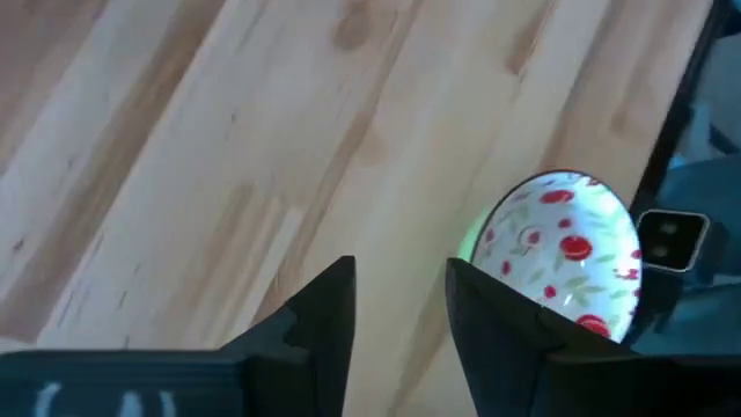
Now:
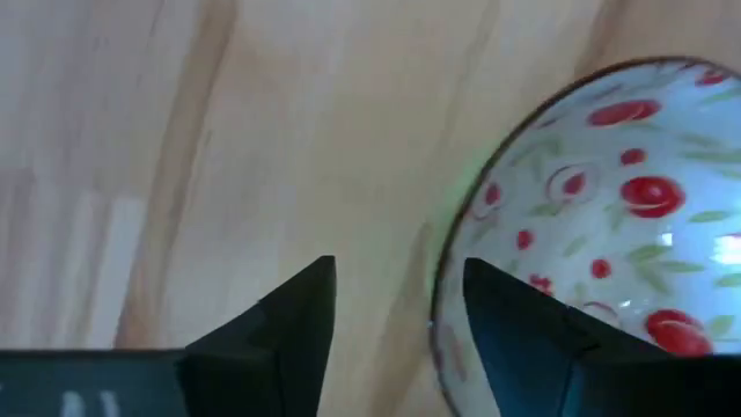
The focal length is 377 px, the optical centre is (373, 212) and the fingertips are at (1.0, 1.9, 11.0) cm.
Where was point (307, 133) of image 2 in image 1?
[395, 188]
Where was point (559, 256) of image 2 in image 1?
[526, 282]
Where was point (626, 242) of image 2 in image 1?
[564, 276]
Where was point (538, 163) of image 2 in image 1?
[515, 222]
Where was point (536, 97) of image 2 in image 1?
[517, 179]
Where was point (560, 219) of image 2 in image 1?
[526, 258]
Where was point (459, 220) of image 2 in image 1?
[475, 248]
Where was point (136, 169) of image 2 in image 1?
[304, 192]
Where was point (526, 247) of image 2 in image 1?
[507, 273]
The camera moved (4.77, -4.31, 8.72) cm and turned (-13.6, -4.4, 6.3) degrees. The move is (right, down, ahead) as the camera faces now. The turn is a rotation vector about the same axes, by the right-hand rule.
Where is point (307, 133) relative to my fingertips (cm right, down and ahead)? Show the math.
Match in image 1: (395, 188)
Lens distortion: small
Without the rotation = (395, 188) rotated by (13.6, 4.4, -6.3) degrees = (418, 90)
Parallax in x = 418 - 307 = 111 px
Pixels from centre = 418 - 373 = 45 px
Depth = (focal length * move right - pixels from centre * move ahead) / parallax = (377 * 4.77 - 45 * 8.72) / 111 = (1798.29 - 392.4) / 111 = 1405.89 / 111 = 12.7 cm
Right of the camera = (x - centre x) * depth / focal length = (307 - 373) * 12.7 / 377 = -2.2 cm
Down from the camera = (y - centre y) * depth / focal length = (133 - 212) * 12.7 / 377 = -2.7 cm
From the fingertips = (right, down, depth) - fingertips = (-2.2, -2.7, 12.7) - (1.0, 1.9, 11.0) = (-3.2, -4.6, 1.7) cm
Between the fingers? no
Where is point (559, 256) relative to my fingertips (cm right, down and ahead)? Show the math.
Match in image 1: (526, 282)
Lens distortion: small
Without the rotation = (526, 282) rotated by (13.6, 4.4, -6.3) degrees = (561, 173)
Parallax in y = 173 - 256 = -83 px
Pixels from centre = 173 - 212 = -39 px
Depth = (focal length * move down - pixels from centre * move ahead) / parallax = (377 * (-4.31) - (-39) * 8.72) / (-83) = (-1624.87 - (-340.08)) / (-83) = -1284.79 / (-83) = 15.5 cm
Right of the camera = (x - centre x) * depth / focal length = (559 - 373) * 15.5 / 377 = 7.6 cm
Down from the camera = (y - centre y) * depth / focal length = (256 - 212) * 15.5 / 377 = 1.8 cm
From the fingertips = (right, down, depth) - fingertips = (7.6, 1.8, 15.5) - (1.0, 1.9, 11.0) = (6.6, -0.1, 4.5) cm
Between the fingers? no
